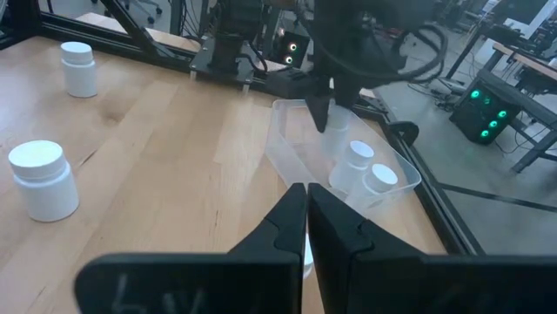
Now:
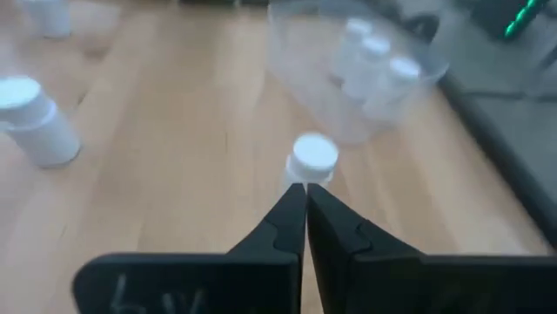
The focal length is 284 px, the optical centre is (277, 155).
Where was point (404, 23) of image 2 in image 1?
[389, 127]
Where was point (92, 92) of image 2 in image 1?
[102, 153]
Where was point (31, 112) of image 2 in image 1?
[48, 172]
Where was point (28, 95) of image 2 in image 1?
[51, 158]
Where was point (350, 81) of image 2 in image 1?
[336, 175]
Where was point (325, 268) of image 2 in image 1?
on the gripper
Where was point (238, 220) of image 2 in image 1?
hidden
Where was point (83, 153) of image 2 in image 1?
[80, 211]
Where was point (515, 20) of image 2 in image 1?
[488, 128]
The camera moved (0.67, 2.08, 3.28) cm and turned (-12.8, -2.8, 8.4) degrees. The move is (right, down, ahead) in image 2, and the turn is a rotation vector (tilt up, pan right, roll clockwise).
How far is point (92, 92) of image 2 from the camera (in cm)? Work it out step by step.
Same point in image 1: (102, 153)
Lens distortion: small
With the camera's turn undone = (102, 153) rotated by (12.8, 2.8, -8.4) degrees = (115, 114)
Shift in x = 115 - 92 = 23 px
Pixels from centre = 115 - 277 = -162 px
Depth = (focal length * move right - pixels from centre * move ahead) / shift = (284 * 0.67 - (-162) * 3.28) / 23 = (190.28 - (-531.36)) / 23 = 721.64 / 23 = 31.4 cm
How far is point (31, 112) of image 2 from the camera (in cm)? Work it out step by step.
Same point in image 1: (48, 172)
Lens distortion: small
With the camera's turn undone = (48, 172) rotated by (12.8, 2.8, -8.4) degrees = (70, 140)
Shift in x = 70 - 31 = 39 px
Pixels from centre = 70 - 277 = -207 px
Depth = (focal length * move right - pixels from centre * move ahead) / shift = (284 * 0.67 - (-207) * 3.28) / 39 = (190.28 - (-678.96)) / 39 = 869.24 / 39 = 22.3 cm
